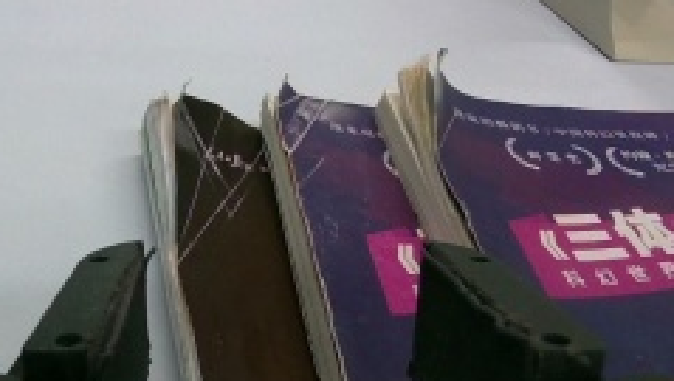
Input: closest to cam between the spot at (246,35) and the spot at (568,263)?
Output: the spot at (568,263)
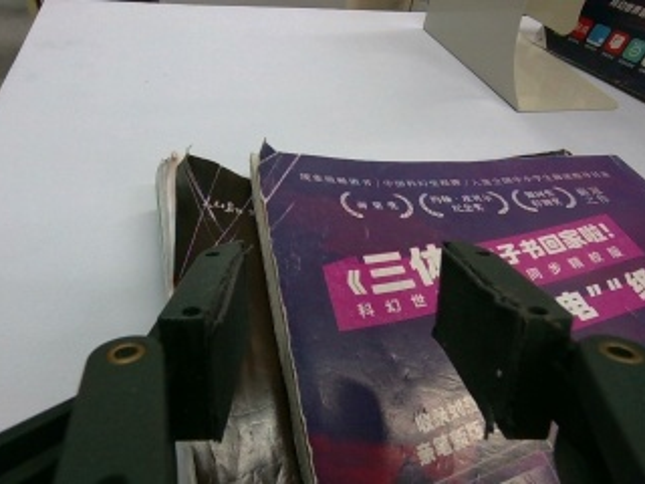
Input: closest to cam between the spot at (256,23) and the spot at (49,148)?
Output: the spot at (49,148)
